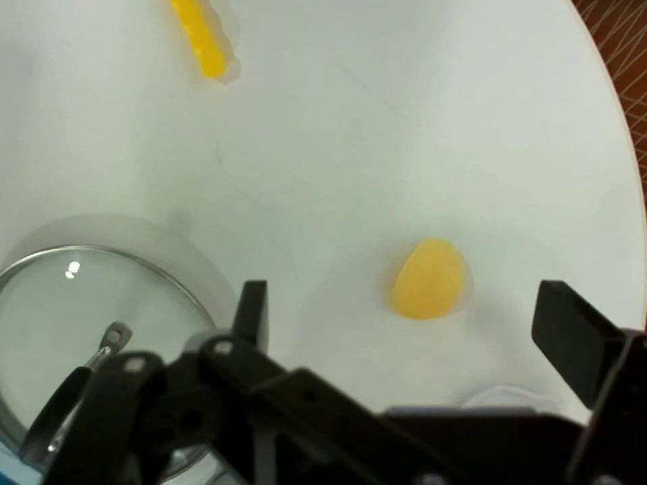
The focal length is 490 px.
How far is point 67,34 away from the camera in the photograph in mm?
263

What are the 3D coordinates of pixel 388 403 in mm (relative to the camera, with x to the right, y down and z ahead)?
(41, 101, 312)

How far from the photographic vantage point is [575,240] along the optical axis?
28.4 cm

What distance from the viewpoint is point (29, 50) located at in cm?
26.6

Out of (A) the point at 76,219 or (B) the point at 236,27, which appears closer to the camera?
(B) the point at 236,27

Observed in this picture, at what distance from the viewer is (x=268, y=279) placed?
29.5cm

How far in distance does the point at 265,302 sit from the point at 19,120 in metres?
0.221

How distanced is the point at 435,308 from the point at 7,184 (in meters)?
0.264

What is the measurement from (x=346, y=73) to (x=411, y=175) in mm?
65

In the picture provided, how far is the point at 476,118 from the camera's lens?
0.268m

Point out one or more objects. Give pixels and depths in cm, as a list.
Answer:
- yellow stick [199, 37]: 25.3 cm

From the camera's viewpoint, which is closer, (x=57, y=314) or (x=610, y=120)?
(x=610, y=120)

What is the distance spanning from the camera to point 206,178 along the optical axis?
0.919ft

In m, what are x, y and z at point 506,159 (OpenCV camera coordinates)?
(0.099, -0.045, 0.273)

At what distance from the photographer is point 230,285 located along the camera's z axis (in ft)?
0.974

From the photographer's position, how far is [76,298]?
0.304 m

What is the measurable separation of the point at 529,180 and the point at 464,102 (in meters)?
0.056

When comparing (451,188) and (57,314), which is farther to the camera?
(57,314)
